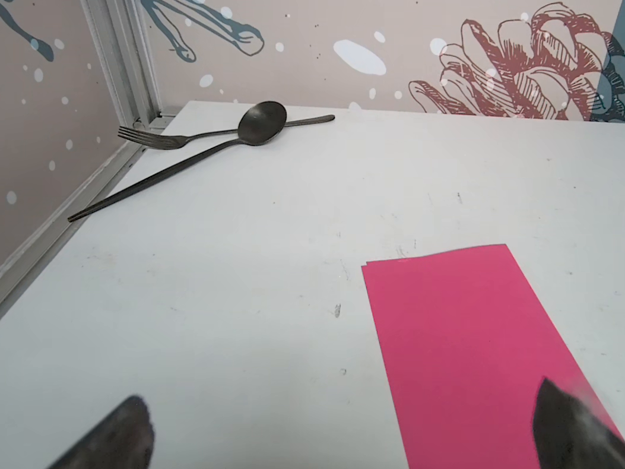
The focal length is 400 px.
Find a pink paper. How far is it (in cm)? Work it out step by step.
Location: (471, 343)
Edges: (398, 420), (583, 376)
Span in pixels = sqrt((583 - 398)**2 + (420 - 376)**2) = 190 px
Physical span ~ 10.5 cm
Distance from the camera = focal length * physical span / span in pixels = 400 * 10.5 / 190 = 22.1 cm
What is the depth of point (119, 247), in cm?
29.0
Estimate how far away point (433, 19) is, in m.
0.445
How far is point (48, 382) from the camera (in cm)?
21.3
